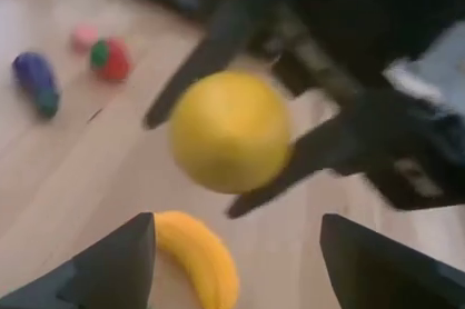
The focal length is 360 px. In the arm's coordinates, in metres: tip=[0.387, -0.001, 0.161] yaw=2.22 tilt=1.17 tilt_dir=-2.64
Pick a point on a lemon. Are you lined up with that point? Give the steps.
Lemon: pixel (229, 130)
Spot straight below the gripper: below the image
Offset right in the image ≈ -0.006 m
Offset up in the image ≈ 0.025 m
Image right, in the arm's axes = (cos(yaw), sin(yaw)) = (cos(2.22), sin(2.22)) = (-0.605, 0.797)
Image up, in the arm's axes = (-sin(yaw), cos(yaw)) = (-0.797, -0.605)
Move = offset right · image right + offset up · image up = -0.006 · (-0.605, 0.797) + 0.025 · (-0.797, -0.605) = (-0.016, -0.020) m
Goal = tip + move = (0.387, -0.001) + (-0.016, -0.020) = (0.371, -0.021) m
Length of the move = √((-0.016)² + (-0.020)²) = 0.026 m
Lined up (within 0.02 m)? 0.026 ≥ 0.02, so no
